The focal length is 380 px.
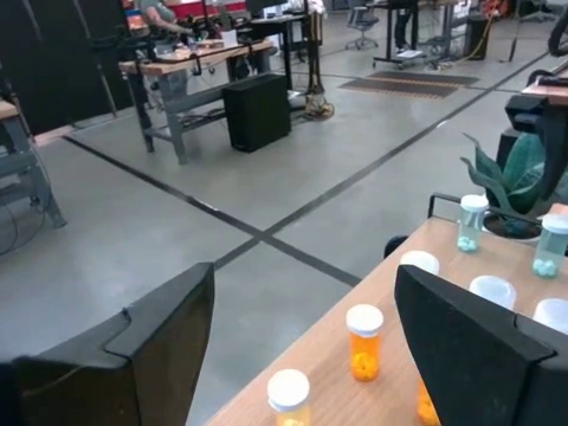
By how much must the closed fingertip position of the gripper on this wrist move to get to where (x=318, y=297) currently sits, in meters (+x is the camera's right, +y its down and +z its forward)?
(0.157, 0.383, 1.718)

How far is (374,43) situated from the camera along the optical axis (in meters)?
6.339

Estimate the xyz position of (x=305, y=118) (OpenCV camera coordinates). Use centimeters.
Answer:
(23.8, -102.8, 420.9)

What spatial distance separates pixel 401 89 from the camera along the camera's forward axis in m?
4.810

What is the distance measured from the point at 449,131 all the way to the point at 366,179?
1177 millimetres

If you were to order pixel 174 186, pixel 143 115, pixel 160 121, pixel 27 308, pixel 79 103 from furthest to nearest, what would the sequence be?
pixel 79 103 > pixel 160 121 > pixel 143 115 > pixel 174 186 > pixel 27 308

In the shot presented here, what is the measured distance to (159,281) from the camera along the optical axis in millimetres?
2049

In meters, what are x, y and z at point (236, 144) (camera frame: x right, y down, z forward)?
(-0.457, -0.647, 3.656)

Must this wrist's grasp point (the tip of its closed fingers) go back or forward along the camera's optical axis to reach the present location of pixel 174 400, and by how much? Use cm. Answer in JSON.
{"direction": "back", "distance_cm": 3.6}

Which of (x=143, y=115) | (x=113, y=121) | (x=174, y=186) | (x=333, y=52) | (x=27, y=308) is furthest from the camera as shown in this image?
(x=333, y=52)

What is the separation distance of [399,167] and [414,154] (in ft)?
0.952

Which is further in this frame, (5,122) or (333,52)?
(333,52)

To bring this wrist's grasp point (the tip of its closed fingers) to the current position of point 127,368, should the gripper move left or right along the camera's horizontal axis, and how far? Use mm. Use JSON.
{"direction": "left", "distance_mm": 31}

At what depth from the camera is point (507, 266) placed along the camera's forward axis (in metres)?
0.403

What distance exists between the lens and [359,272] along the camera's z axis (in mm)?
1954

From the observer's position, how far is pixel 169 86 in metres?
3.340

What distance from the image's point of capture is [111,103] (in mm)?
4768

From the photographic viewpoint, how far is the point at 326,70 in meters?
5.915

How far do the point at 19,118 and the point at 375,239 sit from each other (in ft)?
7.675

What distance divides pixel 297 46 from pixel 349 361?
4.881 metres

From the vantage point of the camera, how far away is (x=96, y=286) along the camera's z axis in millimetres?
2049

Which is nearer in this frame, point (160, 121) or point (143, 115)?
point (143, 115)

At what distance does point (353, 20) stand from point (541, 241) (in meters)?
6.845

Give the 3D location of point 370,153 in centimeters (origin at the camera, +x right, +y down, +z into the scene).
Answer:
(73.1, -50.3, 324.5)

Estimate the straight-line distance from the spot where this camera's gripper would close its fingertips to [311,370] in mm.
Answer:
237

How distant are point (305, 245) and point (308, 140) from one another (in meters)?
1.723

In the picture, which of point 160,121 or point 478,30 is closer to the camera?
point 160,121
